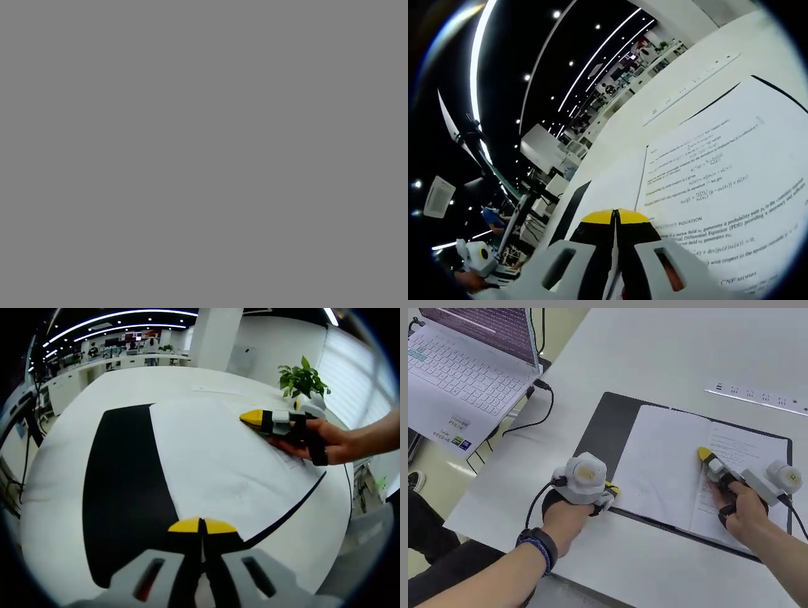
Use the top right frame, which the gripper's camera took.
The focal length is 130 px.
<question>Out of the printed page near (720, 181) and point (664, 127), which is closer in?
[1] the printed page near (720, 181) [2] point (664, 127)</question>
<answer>1</answer>
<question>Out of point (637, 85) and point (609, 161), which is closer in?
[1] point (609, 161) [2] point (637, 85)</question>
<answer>1</answer>
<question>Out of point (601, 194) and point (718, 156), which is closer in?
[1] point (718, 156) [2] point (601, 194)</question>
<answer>1</answer>
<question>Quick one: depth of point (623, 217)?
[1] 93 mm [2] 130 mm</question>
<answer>1</answer>
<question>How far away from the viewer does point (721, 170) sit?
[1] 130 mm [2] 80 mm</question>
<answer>2</answer>
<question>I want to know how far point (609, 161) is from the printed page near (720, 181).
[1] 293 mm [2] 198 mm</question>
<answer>1</answer>
